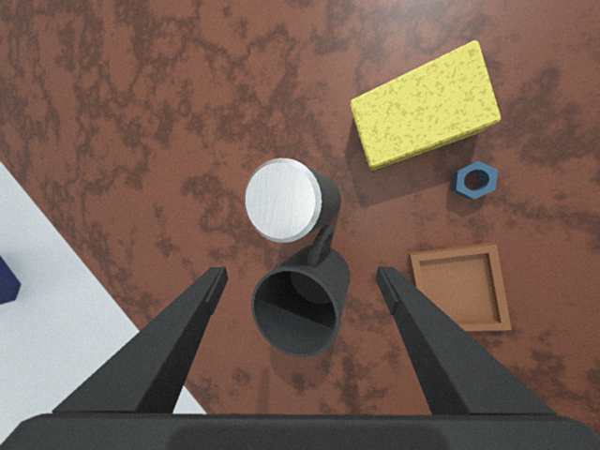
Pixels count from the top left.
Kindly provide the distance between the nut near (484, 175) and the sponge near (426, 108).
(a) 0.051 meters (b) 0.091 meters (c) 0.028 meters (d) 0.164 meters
b
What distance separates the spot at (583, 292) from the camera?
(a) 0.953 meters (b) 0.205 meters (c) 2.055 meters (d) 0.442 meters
b
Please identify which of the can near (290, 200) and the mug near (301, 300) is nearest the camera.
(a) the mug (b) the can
b
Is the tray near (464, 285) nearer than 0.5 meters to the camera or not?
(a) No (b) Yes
b
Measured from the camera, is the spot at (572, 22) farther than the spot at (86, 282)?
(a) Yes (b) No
b
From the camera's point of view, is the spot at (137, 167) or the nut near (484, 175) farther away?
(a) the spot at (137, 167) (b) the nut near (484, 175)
a
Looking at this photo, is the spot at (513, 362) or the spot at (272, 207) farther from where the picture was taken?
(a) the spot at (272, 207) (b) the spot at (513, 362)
b
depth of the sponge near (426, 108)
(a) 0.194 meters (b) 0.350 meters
a
